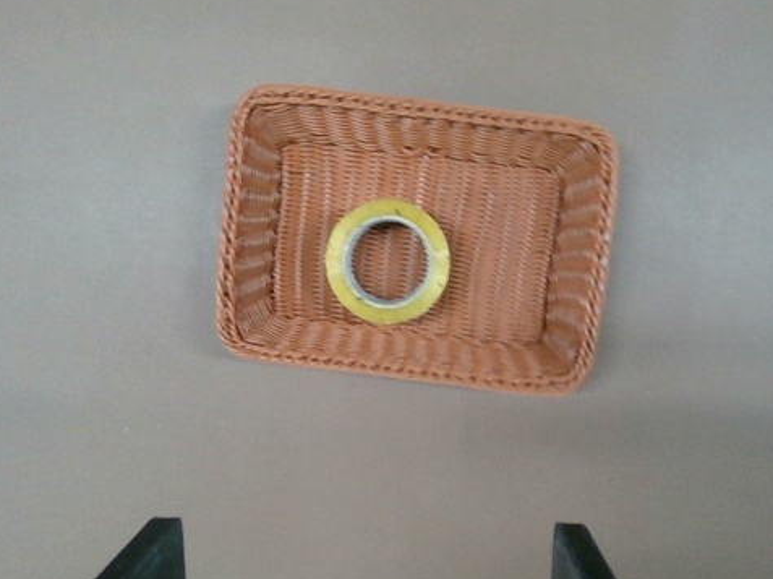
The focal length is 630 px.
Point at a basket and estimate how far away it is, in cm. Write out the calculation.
Position in the image: (261, 234)
Edges: (223, 217), (608, 264)
Apparent size = √((608 - 223)² + (264 - 217)²) = 388 px
Real size ≈ 34.4 cm
Distance = focal length · real size / apparent size = 630 · 34.4 / 388 = 55.9 cm
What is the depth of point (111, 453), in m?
0.646
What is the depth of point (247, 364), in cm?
63.6
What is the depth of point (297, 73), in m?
0.609
